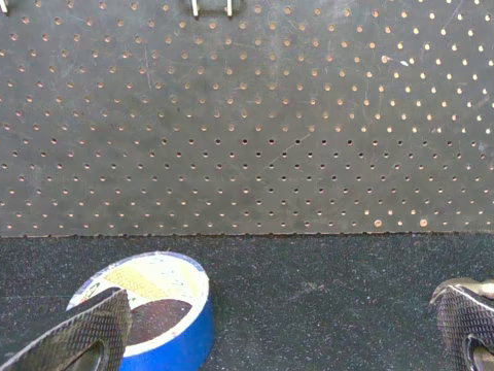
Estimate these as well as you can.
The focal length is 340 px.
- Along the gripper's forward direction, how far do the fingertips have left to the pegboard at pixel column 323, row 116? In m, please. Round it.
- ~0.24 meters
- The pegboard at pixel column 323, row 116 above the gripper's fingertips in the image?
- yes
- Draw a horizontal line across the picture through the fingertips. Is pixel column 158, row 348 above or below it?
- below
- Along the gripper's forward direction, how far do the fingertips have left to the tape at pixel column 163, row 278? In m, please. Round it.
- ~0.13 meters
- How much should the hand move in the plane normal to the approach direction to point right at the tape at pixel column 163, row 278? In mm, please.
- left: 103 millimeters; down: 119 millimeters
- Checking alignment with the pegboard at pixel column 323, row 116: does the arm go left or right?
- right
